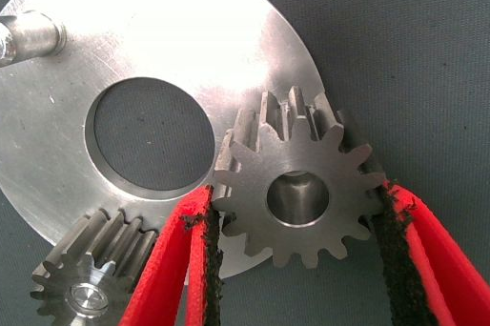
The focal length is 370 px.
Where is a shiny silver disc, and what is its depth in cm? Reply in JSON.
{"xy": [150, 13], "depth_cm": 12.3}
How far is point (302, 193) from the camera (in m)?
0.095
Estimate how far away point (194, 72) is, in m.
0.129
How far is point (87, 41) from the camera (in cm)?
12.7
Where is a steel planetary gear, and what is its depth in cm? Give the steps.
Position in the image: (292, 190)
Edge pixels: (279, 265), (316, 97)
Apparent span = sqrt((316 - 279)^2 + (265 - 97)^2) = 172 px
Actual span: about 4.5 cm
Distance = focal length * actual span / apparent span = 370 * 4.5 / 172 = 9.7 cm
